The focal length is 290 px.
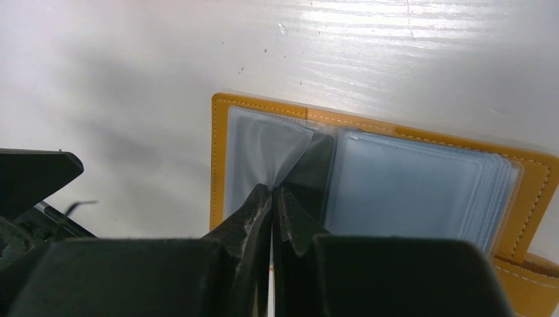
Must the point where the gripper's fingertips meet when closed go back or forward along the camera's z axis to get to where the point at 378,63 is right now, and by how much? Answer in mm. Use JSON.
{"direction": "back", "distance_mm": 24}

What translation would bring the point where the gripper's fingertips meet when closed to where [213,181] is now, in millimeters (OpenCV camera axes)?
(-40, -2, 42)

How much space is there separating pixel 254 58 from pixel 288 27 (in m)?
0.025

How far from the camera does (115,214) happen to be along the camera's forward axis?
0.264m

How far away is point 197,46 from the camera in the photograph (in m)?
0.169

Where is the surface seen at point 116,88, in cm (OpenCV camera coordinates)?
(-12.3, -5.2, 21.5)

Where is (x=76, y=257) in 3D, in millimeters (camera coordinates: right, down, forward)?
(-23, 11, 32)

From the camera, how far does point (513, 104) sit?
0.107 meters

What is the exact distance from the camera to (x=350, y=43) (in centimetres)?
12.9

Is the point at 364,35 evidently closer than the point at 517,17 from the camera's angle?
No

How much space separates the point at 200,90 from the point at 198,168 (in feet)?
0.174

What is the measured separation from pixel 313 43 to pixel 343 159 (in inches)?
2.27

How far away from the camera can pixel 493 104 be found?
109mm

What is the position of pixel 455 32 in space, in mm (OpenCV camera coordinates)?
(69, -49, 109)

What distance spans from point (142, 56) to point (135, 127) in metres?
0.054

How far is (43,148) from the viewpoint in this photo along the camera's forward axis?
0.300 m

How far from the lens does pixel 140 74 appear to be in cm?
19.9

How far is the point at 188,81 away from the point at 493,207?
171 millimetres

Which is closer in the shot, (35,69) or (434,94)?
(434,94)

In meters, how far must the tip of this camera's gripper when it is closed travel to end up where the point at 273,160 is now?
0.017

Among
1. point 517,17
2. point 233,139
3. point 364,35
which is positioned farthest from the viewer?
point 233,139

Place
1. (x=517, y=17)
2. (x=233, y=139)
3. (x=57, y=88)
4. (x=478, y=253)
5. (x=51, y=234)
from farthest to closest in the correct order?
(x=51, y=234), (x=57, y=88), (x=233, y=139), (x=517, y=17), (x=478, y=253)

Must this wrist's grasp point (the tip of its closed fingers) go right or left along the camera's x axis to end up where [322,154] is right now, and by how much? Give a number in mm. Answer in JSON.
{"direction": "right", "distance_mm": 25}

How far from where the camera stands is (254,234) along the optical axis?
0.084 metres

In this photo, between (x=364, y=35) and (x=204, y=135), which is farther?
(x=204, y=135)

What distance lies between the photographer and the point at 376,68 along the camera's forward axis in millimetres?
126

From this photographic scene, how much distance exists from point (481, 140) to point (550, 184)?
0.090 feet
